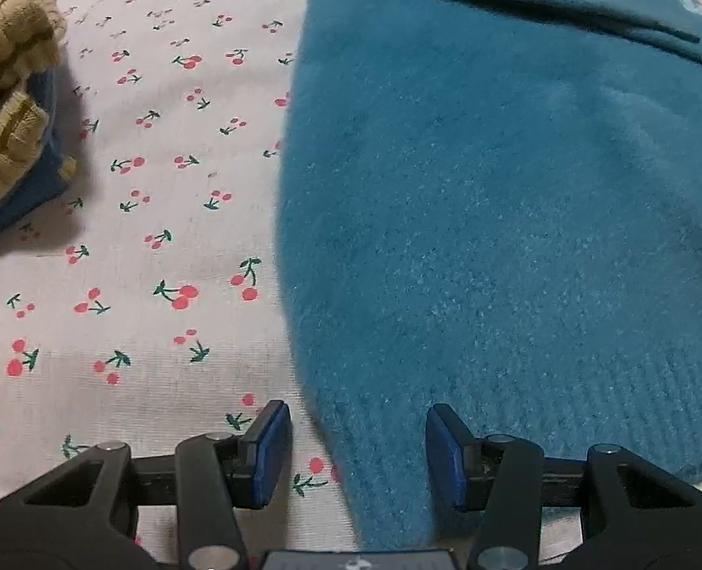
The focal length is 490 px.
What's the 3D distance point (324, 223) to the teal sweater near (538, 212)?
Answer:
0.089 metres
depth of point (133, 377)
Answer:
0.153 metres
Find the distance between the cherry-print bed sheet near (142, 238) and the camera.
Answer:
0.192 metres
what depth is point (107, 138) at
Answer:
0.221 metres
Depth reading at the teal sweater near (538, 212)?
Answer:
0.193 metres
Say the depth of point (324, 223).
Answer:
0.183 metres
